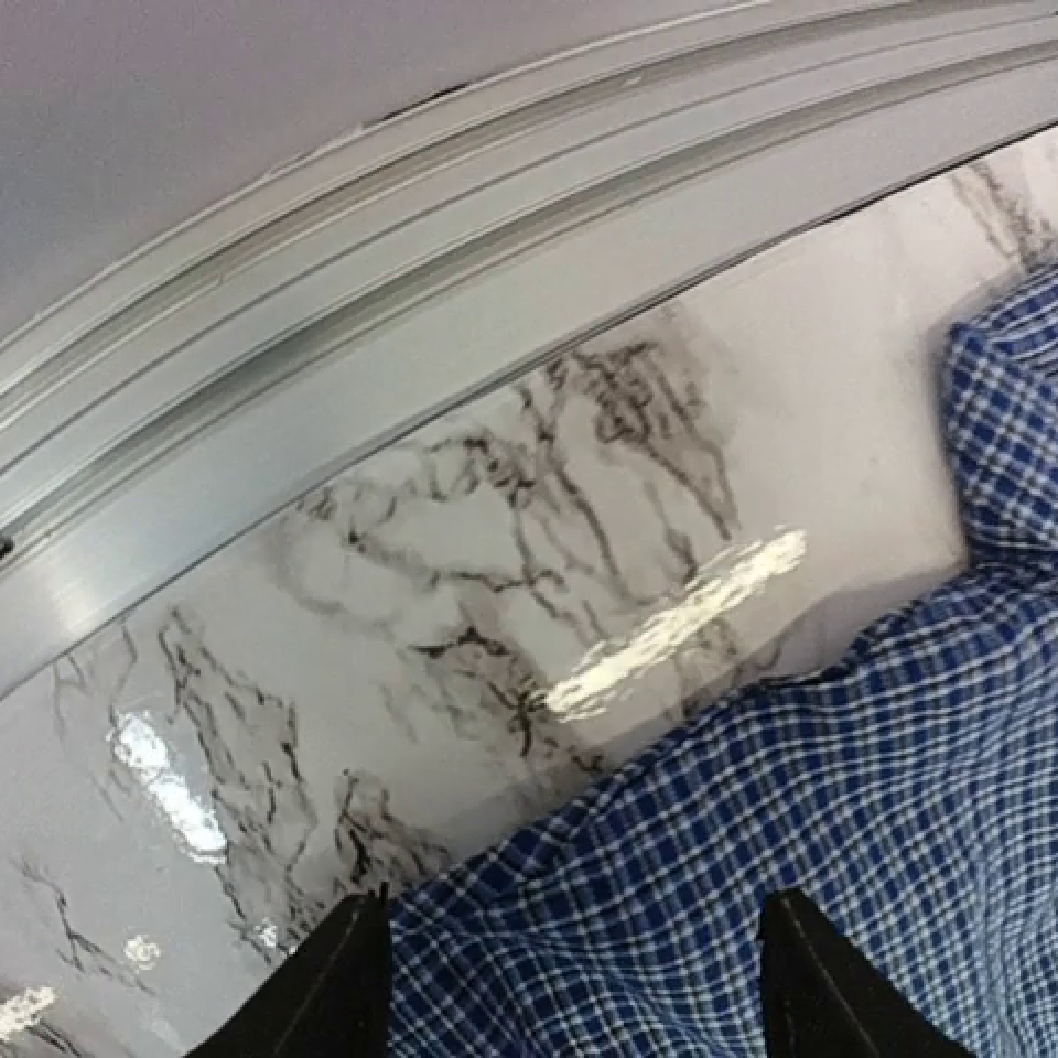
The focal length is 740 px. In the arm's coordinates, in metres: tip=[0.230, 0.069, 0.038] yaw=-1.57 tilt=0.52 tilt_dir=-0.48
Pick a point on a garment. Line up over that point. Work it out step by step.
Garment: at (986, 792)
Spot straight below the gripper: (539, 867)
Error right in the picture ~ 0.096 m
Error up in the picture ~ -0.001 m
Picture right, in the arm's axes = (cos(yaw), sin(yaw)) = (cos(-1.57), sin(-1.57)) = (0.001, -1.000)
Picture up, in the arm's axes = (-sin(yaw), cos(yaw)) = (1.000, 0.001)
Move = error right * picture right + error up * picture up = 0.096 * (0.001, -1.000) + (-0.001) * (1.000, 0.001) = (-0.001, -0.096) m
Target = tip + move = (0.230, 0.069) + (-0.001, -0.096) = (0.229, -0.027) m
Distance to move = sqrt((-0.001)**2 + (-0.096)**2) = 0.096 m
Lined up to begin with (within 0.02 m)? 0.096 >= 0.02, so no
